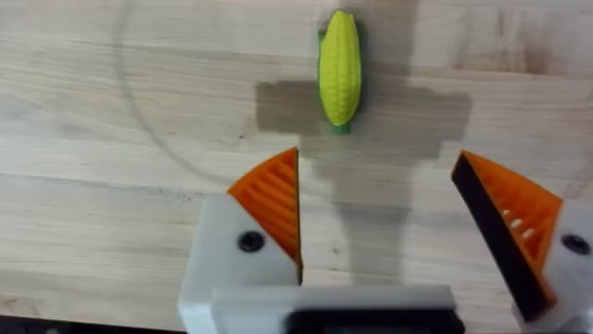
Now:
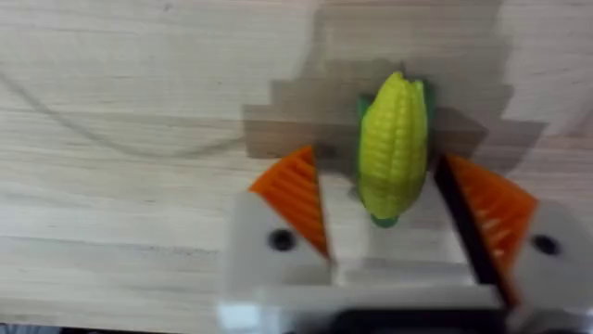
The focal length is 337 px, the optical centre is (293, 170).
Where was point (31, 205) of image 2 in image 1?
[94, 142]
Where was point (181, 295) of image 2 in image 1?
[186, 238]
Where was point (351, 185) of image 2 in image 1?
[318, 121]
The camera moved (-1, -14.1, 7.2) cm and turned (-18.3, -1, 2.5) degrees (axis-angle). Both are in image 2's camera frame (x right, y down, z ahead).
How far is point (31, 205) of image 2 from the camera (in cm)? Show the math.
In image 1: (94, 142)
Lens distortion: small
With the camera's turn undone = (94, 142) rotated by (18.3, 1, -2.5) degrees = (83, 37)
Parallax in y = 37 - 205 = -168 px
Pixels from centre = 37 - 170 = -133 px
Depth = (focal length * move down - pixels from centre * move ahead) / parallax = (337 * (-14.1) - (-133) * 7.2) / (-168) = (-4751.7 - (-957.6)) / (-168) = -3794.1 / (-168) = 22.6 cm
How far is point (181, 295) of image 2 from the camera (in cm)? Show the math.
In image 1: (186, 238)
Lens distortion: small
With the camera's turn undone = (186, 238) rotated by (18.3, 1, -2.5) degrees = (195, 134)
Parallax in y = 134 - 295 = -161 px
Pixels from centre = 134 - 170 = -36 px
Depth = (focal length * move down - pixels from centre * move ahead) / parallax = (337 * (-14.1) - (-36) * 7.2) / (-161) = (-4751.7 - (-259.2)) / (-161) = -4492.5 / (-161) = 27.9 cm
